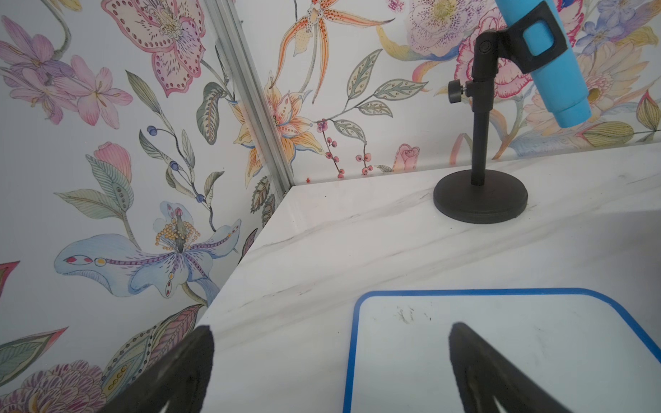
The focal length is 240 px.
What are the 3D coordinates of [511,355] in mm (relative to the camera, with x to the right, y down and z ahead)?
(135, 104, 180)

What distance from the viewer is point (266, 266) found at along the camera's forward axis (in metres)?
0.336

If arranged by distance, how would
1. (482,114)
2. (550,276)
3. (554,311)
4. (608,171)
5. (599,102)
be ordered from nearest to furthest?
(554,311), (550,276), (482,114), (608,171), (599,102)

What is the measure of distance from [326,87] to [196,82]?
21.7cm

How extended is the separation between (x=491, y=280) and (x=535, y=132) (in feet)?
1.050

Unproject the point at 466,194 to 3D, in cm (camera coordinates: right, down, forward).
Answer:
(18.5, -1.6, 32.5)

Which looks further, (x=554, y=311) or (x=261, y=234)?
(x=261, y=234)

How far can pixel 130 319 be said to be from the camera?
0.905ft

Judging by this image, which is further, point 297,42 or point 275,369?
point 297,42

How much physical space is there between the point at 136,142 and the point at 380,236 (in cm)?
32.1

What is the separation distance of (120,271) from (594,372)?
425mm

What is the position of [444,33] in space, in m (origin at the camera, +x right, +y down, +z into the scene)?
(0.176, -0.252, 0.366)

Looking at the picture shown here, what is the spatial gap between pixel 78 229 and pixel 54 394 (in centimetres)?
14.0

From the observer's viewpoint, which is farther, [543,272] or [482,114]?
[482,114]

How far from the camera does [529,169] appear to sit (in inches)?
14.15

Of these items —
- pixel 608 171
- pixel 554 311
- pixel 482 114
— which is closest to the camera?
pixel 554 311

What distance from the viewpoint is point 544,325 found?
18.9 cm

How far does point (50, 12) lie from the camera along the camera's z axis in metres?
0.222

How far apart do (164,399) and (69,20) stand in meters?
0.348

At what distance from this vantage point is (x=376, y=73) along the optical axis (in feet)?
1.367

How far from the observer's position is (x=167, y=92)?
327 millimetres

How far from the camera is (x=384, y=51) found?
0.398m

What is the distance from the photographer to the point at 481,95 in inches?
10.50
